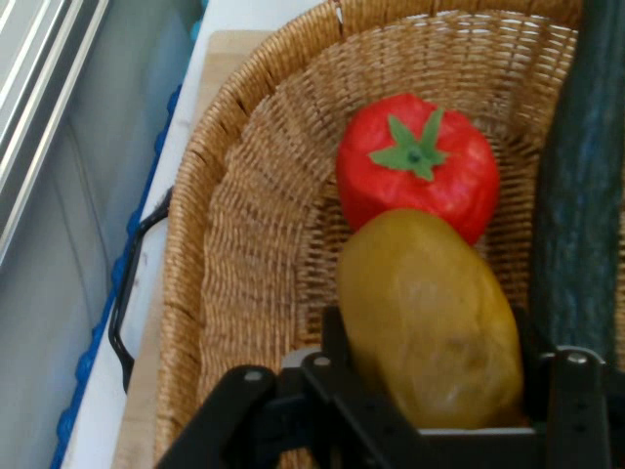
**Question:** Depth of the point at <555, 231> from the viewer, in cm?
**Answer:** 24.8 centimeters.

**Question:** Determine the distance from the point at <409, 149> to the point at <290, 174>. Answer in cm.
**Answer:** 8.4 centimeters.

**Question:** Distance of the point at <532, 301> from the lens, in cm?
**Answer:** 25.6 centimeters.

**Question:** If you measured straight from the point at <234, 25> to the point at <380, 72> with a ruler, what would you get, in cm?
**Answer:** 13.8 centimeters.

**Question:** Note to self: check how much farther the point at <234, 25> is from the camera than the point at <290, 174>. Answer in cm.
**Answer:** 9.4 centimeters.

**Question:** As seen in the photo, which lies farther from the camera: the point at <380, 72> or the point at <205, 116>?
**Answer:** The point at <380, 72>.

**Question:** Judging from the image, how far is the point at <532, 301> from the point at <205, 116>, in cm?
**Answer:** 16.9 centimeters.

